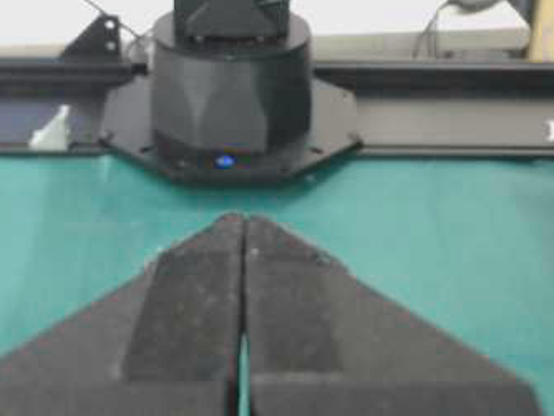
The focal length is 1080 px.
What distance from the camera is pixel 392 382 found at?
3.78 inches

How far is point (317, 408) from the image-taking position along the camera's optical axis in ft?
0.30

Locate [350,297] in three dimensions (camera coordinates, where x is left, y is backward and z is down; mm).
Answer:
(-8, -117, 10)

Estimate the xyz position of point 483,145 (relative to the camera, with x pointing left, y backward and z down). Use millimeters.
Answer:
(-163, -855, -50)

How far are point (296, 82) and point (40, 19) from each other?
40.5 cm

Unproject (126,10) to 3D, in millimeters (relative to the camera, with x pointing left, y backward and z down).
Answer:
(157, -1125, -207)

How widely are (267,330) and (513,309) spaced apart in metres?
0.57

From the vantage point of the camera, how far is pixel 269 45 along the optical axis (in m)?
0.79

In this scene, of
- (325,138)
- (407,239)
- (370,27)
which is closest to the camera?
(407,239)

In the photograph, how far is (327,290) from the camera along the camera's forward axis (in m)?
0.12

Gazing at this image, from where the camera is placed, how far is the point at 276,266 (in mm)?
127

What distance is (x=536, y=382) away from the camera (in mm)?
605

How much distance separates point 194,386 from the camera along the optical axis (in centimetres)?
9.5

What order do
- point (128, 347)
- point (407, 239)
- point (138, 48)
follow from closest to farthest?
point (128, 347) → point (407, 239) → point (138, 48)

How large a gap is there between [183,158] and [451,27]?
0.42 m

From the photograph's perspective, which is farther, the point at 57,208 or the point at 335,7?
the point at 335,7

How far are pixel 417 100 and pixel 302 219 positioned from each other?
0.786 feet

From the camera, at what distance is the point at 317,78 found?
970 mm

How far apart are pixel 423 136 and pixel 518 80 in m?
0.15

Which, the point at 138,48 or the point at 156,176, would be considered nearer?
the point at 156,176

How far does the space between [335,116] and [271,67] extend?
0.348 ft

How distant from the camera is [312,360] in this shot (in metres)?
0.10

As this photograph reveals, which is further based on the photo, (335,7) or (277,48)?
(335,7)
